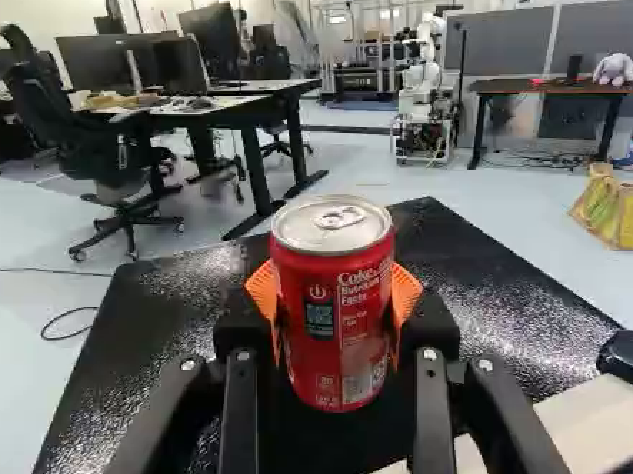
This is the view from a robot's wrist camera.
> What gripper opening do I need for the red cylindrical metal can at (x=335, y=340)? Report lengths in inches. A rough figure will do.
2 inches
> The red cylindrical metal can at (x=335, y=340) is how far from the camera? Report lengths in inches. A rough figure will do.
6 inches
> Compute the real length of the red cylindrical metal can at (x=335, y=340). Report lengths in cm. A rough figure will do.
11 centimeters
